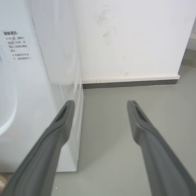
1. depth check: the white wall located at column 129, row 40 vs the point at column 33, row 104, which is farther
Options: the white wall located at column 129, row 40 | the point at column 33, row 104
the white wall located at column 129, row 40
2. depth check: the point at column 28, row 144 vs the point at column 131, row 112, which is farther
Options: the point at column 131, row 112 | the point at column 28, row 144
the point at column 28, row 144
3. depth check: the point at column 187, row 122 vs the point at column 39, row 28, which is farther
Options: the point at column 39, row 28 | the point at column 187, row 122
the point at column 187, row 122
